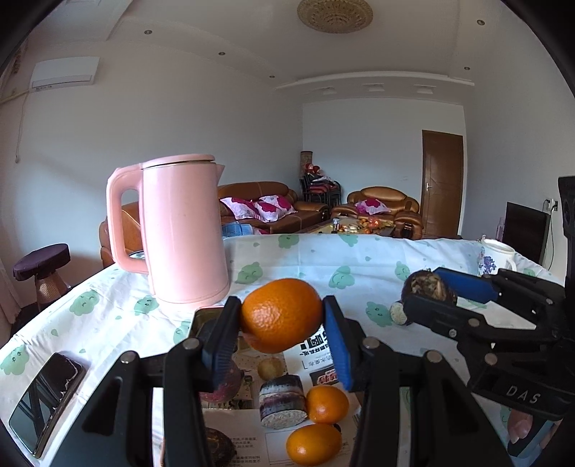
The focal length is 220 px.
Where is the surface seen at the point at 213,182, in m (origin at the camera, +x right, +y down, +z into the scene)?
(-0.102, -0.094, 0.308)

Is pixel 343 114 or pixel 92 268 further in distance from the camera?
pixel 343 114

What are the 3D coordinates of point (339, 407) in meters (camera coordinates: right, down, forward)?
(0.045, 0.124, 0.130)

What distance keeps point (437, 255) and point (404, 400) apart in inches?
15.44

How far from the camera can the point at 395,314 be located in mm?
272

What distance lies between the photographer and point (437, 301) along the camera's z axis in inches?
3.96

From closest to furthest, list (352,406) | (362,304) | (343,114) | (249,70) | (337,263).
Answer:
(352,406)
(362,304)
(337,263)
(249,70)
(343,114)

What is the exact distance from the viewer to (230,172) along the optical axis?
304.9cm

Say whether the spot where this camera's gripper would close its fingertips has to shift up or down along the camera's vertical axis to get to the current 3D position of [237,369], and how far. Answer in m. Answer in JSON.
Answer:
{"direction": "down", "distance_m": 0.073}

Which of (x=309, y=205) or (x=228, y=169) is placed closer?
(x=228, y=169)

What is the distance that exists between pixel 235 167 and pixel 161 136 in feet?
4.249

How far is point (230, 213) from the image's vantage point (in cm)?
246.9

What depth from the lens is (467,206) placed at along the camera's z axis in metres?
2.968

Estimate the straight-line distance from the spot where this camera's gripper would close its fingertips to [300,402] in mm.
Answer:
86

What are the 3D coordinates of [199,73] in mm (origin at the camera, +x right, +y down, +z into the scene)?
(-1117, -2360, 2155)

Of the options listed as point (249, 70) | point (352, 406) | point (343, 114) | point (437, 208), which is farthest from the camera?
point (343, 114)

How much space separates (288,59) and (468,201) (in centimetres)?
397.0

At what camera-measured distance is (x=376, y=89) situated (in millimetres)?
3097

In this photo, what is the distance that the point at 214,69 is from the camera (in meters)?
2.315

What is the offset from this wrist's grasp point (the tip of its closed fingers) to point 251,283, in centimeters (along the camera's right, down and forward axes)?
(-5.4, 3.3, 25.9)

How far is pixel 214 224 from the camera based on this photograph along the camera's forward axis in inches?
12.64

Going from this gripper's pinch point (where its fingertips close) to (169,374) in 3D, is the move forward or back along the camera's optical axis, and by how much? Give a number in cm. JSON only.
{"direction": "back", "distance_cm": 7.3}

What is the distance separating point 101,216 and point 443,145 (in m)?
5.349

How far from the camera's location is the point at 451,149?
2.956 m

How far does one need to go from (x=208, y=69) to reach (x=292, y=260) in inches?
128.92

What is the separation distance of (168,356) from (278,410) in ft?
0.351

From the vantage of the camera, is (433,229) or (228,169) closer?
(228,169)
